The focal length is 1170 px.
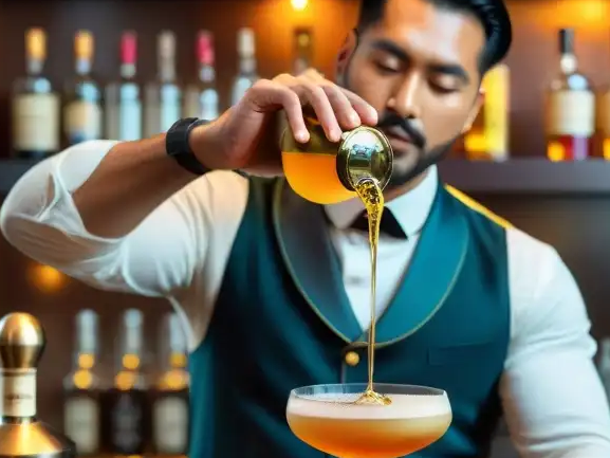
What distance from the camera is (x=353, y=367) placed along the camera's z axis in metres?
1.63

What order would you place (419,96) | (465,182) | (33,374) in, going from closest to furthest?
(33,374) < (419,96) < (465,182)

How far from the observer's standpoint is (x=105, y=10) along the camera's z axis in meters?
2.96

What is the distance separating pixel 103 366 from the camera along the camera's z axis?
2.86 meters

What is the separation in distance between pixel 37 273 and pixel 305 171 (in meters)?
1.91

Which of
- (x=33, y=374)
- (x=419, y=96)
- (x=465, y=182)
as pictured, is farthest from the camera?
(x=465, y=182)

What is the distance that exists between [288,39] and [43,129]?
626 millimetres

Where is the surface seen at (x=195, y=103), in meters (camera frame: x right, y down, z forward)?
(-0.25, -0.29, 2.76)

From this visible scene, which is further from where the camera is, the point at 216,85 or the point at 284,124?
the point at 216,85

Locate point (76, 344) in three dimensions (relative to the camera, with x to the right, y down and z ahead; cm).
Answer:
(-55, 28, 288)

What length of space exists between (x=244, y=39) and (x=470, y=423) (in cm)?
132

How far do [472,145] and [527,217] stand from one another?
299 mm

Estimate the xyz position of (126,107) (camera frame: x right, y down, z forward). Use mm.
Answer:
(-404, -275, 2729)

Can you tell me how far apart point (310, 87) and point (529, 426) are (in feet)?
2.31

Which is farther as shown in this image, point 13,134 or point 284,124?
point 13,134

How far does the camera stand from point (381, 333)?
65.4 inches

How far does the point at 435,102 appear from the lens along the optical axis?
1.69 metres

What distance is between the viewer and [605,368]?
268cm

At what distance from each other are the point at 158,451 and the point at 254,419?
1078 mm

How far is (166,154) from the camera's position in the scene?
4.54 ft

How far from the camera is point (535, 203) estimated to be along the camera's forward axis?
2862 millimetres

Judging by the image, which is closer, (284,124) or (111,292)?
(284,124)

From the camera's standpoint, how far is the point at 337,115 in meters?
1.14
